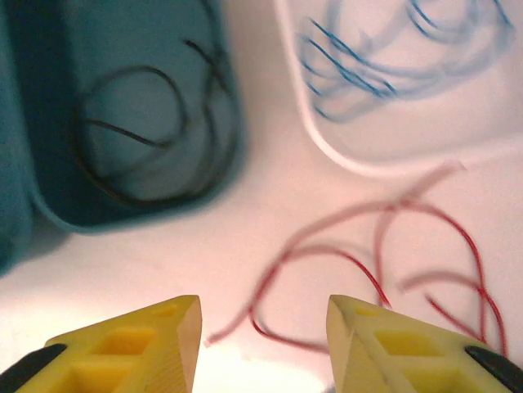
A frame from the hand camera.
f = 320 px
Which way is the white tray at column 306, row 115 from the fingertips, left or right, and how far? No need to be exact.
Right: 3 cm.

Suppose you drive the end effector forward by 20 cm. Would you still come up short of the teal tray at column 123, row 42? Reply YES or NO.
YES.

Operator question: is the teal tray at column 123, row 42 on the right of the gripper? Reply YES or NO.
NO.

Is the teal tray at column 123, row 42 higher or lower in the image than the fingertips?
Higher.

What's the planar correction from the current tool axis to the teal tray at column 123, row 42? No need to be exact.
Left: 12 cm, up: 7 cm.

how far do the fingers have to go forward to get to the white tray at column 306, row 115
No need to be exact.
19 cm.

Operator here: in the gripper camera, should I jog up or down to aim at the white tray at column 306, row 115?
Up.

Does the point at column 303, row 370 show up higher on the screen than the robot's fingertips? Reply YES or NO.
NO.

